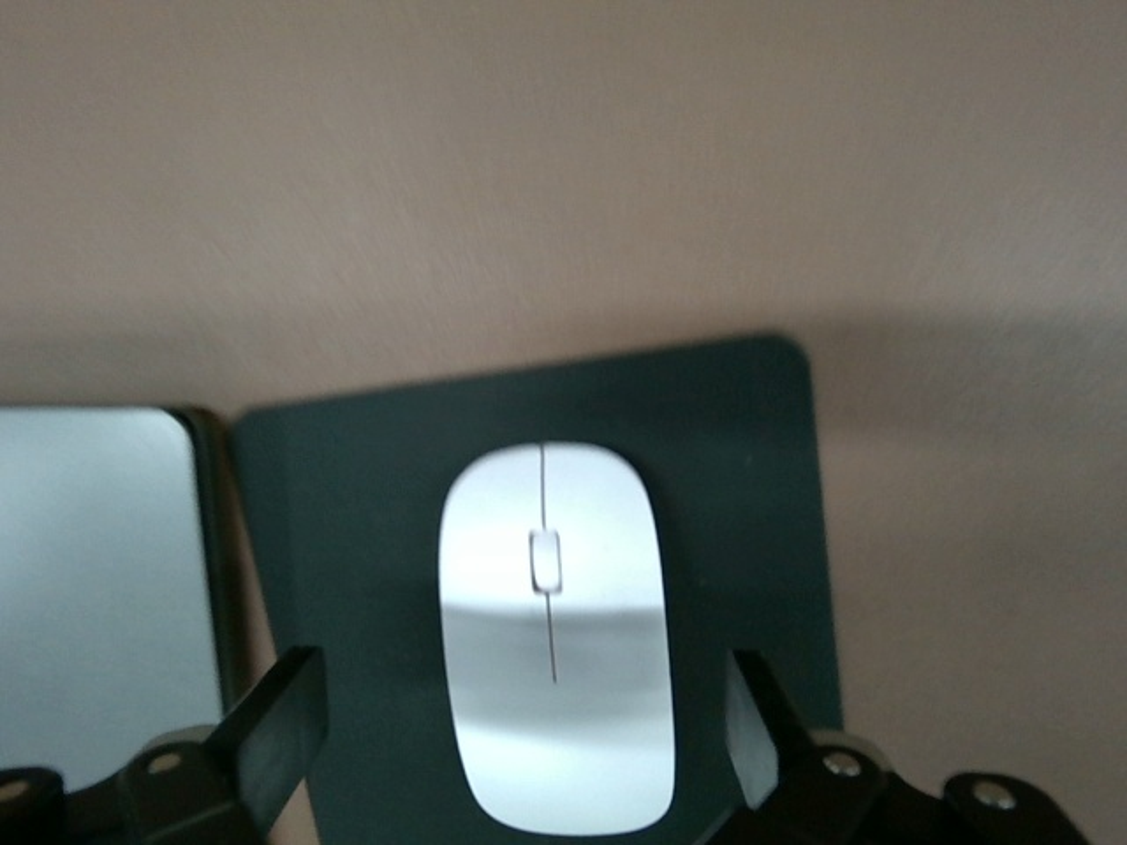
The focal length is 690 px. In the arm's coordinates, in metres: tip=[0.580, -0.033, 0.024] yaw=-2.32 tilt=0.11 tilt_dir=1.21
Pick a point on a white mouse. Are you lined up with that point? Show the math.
White mouse: pixel (555, 617)
Going straight down, the gripper lands at: (531, 671)
Gap right in the picture ≈ 0.006 m
Gap up in the picture ≈ 0.014 m
Picture right, in the arm's axes = (cos(yaw), sin(yaw)) = (cos(-2.32), sin(-2.32)) = (-0.681, -0.732)
Picture up, in the arm's axes = (-sin(yaw), cos(yaw)) = (0.732, -0.681)
Move = gap right × picture right + gap up × picture up = 0.006 × (-0.681, -0.732) + 0.014 × (0.732, -0.681) = (0.006, -0.014) m
Goal = tip + move = (0.580, -0.033) + (0.006, -0.014) = (0.586, -0.047) m
Length of the move = √(0.006² + (-0.014)²) = 0.015 m
Lined up (within 0.02 m)? 0.015 < 0.02, so yes
